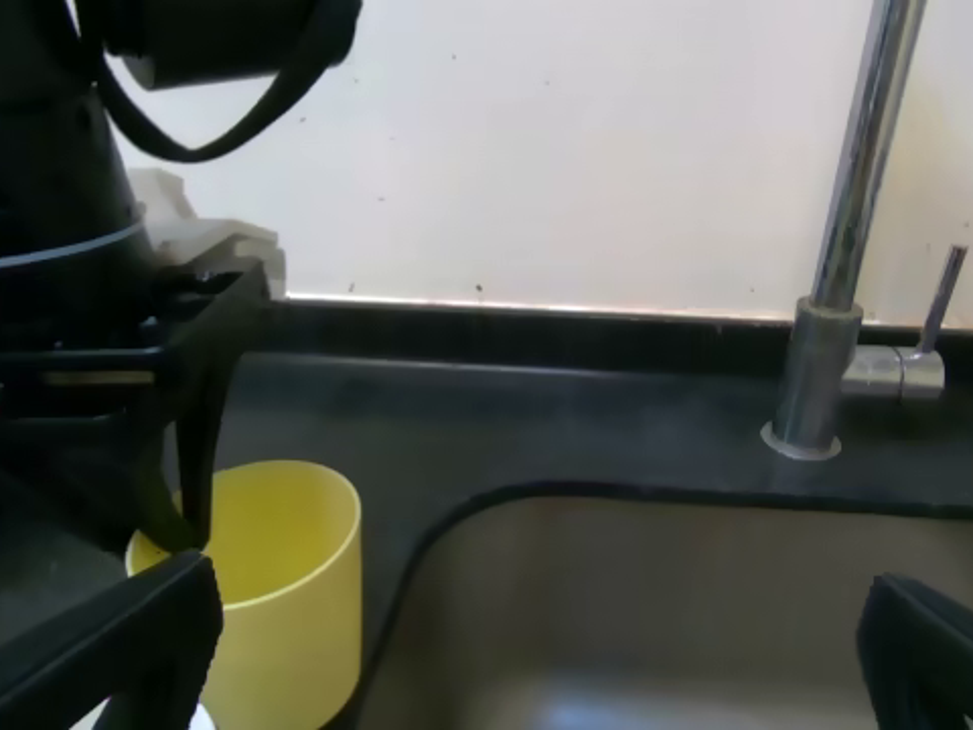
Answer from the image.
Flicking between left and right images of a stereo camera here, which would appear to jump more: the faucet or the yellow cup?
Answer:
The yellow cup
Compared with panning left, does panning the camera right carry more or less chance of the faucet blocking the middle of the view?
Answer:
More
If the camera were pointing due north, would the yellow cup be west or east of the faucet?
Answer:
West
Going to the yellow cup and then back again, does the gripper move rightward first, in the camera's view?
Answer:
No
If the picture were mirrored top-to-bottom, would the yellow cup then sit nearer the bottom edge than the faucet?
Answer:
No
